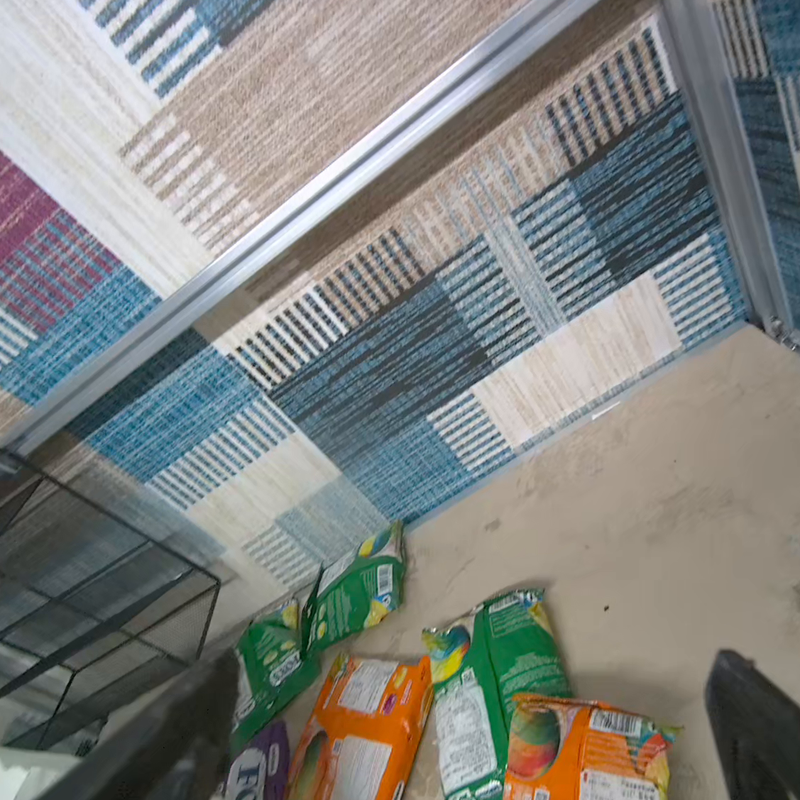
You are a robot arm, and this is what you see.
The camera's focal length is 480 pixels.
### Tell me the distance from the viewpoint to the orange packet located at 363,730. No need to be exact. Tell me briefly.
Somewhere near 46 cm.

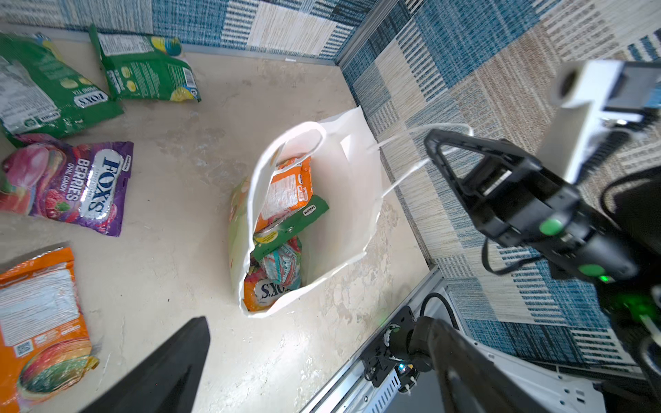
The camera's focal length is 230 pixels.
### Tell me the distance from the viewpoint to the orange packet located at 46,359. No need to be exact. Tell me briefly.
Somewhere near 26 cm.

